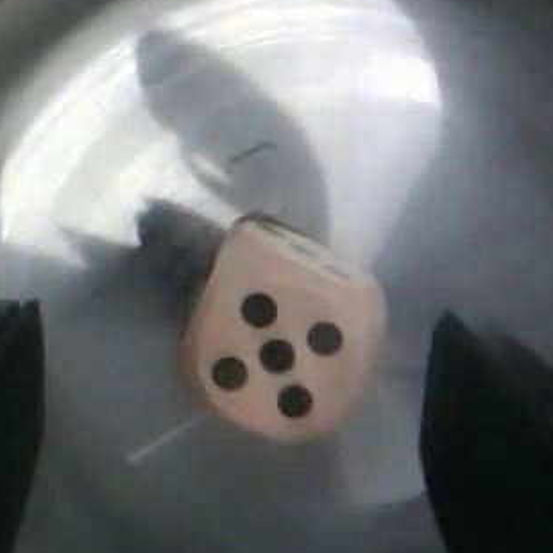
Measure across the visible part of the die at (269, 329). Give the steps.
Actual size ≈ 2.9 cm
Endpoints: (199, 296), (367, 377)
Size in pixels = √((367 − 199)² + (377 − 296)²) = 187 px
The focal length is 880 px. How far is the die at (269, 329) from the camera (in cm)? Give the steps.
Depth = focal length × actual size / size in pixels = 880 × 2.9 / 187 = 13.6 cm
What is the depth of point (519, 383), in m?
0.095
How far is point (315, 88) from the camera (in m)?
0.165
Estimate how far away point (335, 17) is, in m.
0.162
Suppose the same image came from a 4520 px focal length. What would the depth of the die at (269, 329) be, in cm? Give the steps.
Depth = focal length × actual size / size in pixels = 4520 × 2.9 / 187 = 70.1 cm
